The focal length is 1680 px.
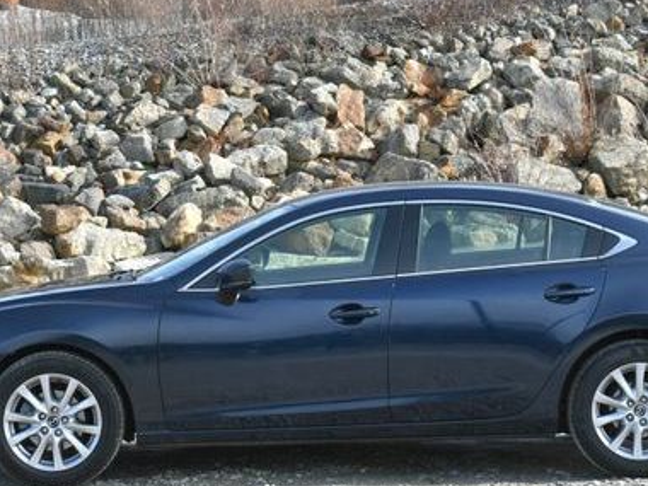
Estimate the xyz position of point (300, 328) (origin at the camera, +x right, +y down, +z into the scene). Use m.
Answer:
(-0.11, 0.42, 8.23)

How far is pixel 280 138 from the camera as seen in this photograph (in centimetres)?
1907

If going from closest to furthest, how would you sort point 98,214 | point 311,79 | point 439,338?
point 439,338 < point 98,214 < point 311,79

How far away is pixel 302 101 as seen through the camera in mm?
20245

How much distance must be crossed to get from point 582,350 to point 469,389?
58 centimetres

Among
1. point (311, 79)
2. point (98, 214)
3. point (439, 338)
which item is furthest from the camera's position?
point (311, 79)

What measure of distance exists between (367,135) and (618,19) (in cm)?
526

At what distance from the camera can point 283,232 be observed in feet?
27.8

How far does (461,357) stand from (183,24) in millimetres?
15288

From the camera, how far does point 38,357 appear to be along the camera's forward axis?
8.29 metres

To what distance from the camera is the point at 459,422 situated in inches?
326

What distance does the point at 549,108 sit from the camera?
19.5 metres

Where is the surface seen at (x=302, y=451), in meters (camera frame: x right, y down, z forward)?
(-0.12, 1.13, 9.09)

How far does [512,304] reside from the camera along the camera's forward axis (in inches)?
323

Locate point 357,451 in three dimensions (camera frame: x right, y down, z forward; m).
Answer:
(0.18, 1.13, 9.09)

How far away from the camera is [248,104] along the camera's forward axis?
20.2 m

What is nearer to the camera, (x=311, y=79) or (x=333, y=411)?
(x=333, y=411)

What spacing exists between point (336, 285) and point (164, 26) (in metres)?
15.2

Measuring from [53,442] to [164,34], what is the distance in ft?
48.2

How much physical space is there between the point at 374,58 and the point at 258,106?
2.30 meters

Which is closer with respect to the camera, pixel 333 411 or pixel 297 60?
pixel 333 411

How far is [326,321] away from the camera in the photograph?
324 inches

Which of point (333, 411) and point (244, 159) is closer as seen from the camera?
point (333, 411)
